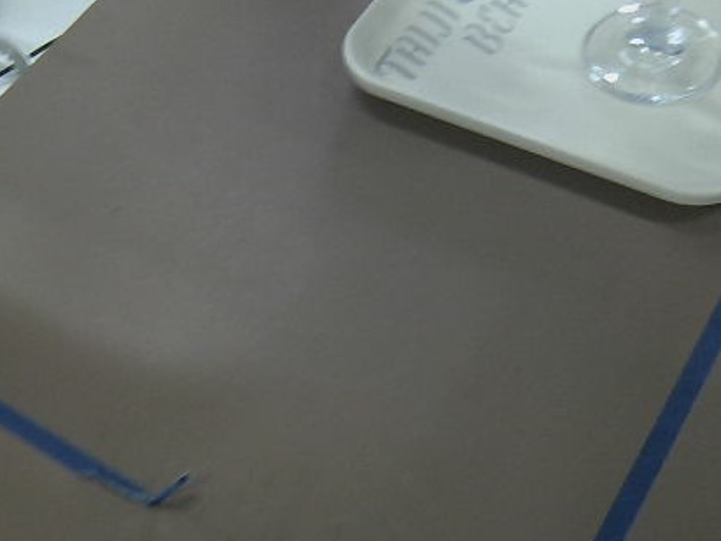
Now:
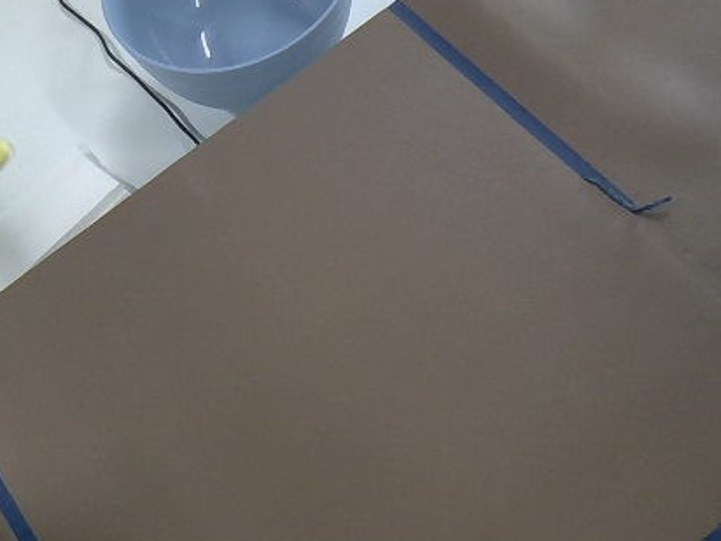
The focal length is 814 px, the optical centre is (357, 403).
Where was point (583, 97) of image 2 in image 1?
[63, 359]
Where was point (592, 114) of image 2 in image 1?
[78, 380]
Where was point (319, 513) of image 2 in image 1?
out of view
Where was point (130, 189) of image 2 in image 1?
out of view
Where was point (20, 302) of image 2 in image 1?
out of view
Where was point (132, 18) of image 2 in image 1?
out of view
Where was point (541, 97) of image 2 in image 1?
[9, 373]
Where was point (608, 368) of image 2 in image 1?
out of view
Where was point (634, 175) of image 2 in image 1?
[143, 452]
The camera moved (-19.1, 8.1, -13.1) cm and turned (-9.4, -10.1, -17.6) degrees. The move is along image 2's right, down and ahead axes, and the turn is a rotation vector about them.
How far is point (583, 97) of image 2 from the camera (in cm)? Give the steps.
In image 1: (63, 359)
Lens distortion: small
Corrected for the turn = (63, 359) rotated by (9.4, 10.1, 17.6) degrees = (255, 164)
Disparity in x = 255 - 583 = -328 px
Pixels from centre = 255 - 357 = -102 px
Depth = (focal length * move right - pixels from centre * move ahead) / disparity = (814 * (-19.1) - (-102) * (-13.1)) / (-328) = (-15547.4 - 1336.2) / (-328) = -16883.6 / (-328) = 51.5 cm
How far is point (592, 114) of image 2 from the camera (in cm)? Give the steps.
In image 1: (78, 380)
Lens distortion: small
Corrected for the turn = (78, 380) rotated by (9.4, 10.1, 17.6) degrees = (264, 189)
Disparity in x = 264 - 592 = -328 px
Pixels from centre = 264 - 357 = -93 px
Depth = (focal length * move right - pixels from centre * move ahead) / disparity = (814 * (-19.1) - (-93) * (-13.1)) / (-328) = (-15547.4 - 1218.3) / (-328) = -16765.7 / (-328) = 51.1 cm
